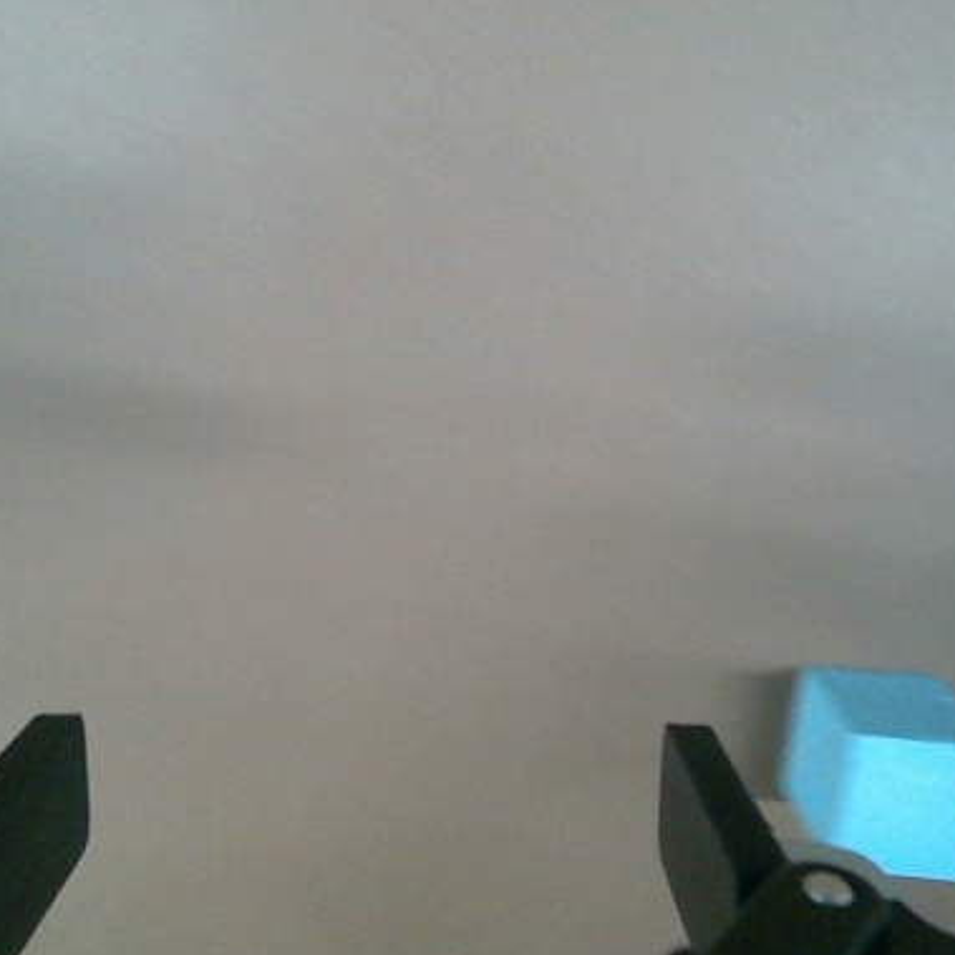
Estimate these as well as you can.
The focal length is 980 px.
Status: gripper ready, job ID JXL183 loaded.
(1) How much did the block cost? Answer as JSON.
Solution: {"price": null, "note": "can't tell from the photo"}
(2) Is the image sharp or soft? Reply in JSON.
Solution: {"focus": "soft"}
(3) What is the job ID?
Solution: JXL183
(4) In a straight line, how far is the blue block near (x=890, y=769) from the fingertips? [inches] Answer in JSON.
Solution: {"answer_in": 11.3}
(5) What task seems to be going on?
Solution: A gripper with open jaws seems to be working near a block, perhaps to pick it up.
